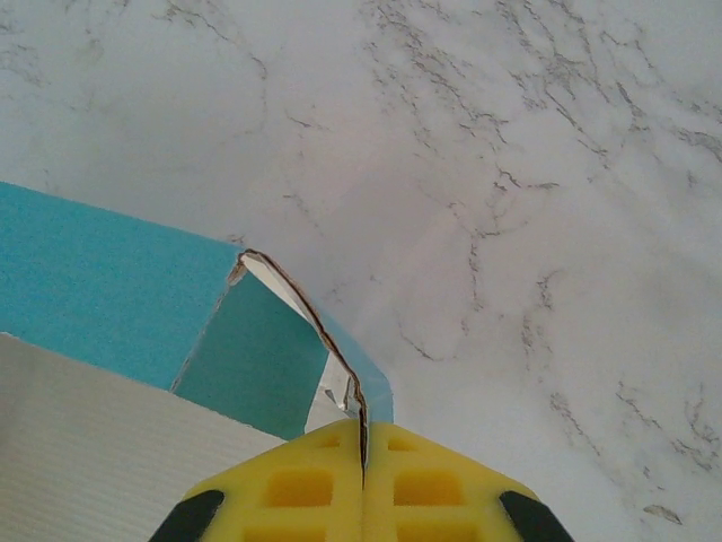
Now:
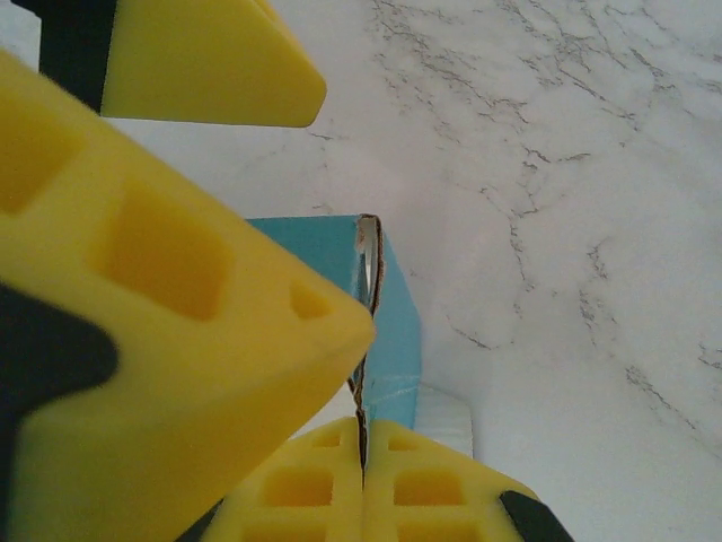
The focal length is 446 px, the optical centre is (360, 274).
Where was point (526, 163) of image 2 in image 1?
[497, 183]
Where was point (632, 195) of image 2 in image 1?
[589, 232]
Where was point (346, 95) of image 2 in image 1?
[332, 82]
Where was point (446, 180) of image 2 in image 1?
[417, 188]
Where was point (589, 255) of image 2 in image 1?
[539, 284]
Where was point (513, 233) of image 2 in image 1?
[473, 252]
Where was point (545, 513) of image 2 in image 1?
on the gripper
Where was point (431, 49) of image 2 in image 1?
[424, 46]
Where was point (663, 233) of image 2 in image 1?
[610, 273]
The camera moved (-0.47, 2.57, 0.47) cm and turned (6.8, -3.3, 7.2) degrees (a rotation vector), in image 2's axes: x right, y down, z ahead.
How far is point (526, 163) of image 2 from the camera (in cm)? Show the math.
Same point in image 1: (497, 183)
Lens distortion: small
With the camera's turn undone = (497, 183) rotated by (-6.8, 3.3, -7.2) degrees = (513, 218)
Disparity in y = 218 - 163 = 55 px
Pixels from centre = 218 - 274 = -56 px
Depth = (focal length * move down - pixels from centre * move ahead) / disparity = (446 * 2.57 - (-56) * 0.47) / 55 = (1146.22 - (-26.32)) / 55 = 1172.54 / 55 = 21.3 cm
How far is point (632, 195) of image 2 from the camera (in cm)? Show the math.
Same point in image 1: (589, 232)
Lens distortion: small
With the camera's turn undone = (589, 232) rotated by (-6.8, 3.3, -7.2) degrees = (616, 254)
Disparity in y = 254 - 195 = 59 px
Pixels from centre = 254 - 274 = -20 px
Depth = (focal length * move down - pixels from centre * move ahead) / disparity = (446 * 2.57 - (-20) * 0.47) / 59 = (1146.22 - (-9.4)) / 59 = 1155.62 / 59 = 19.6 cm
